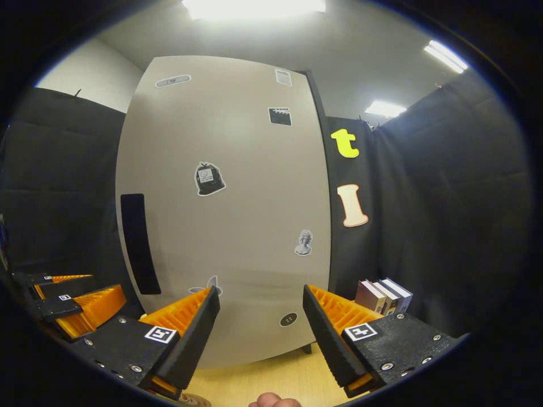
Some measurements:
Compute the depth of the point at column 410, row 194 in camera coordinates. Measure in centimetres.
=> 77.7
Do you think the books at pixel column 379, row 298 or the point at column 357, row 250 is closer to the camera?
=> books at pixel column 379, row 298
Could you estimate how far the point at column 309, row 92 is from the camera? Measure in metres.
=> 0.326
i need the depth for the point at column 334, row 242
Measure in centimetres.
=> 33.6
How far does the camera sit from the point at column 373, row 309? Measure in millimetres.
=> 376
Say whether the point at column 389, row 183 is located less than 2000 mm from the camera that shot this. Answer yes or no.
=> Yes
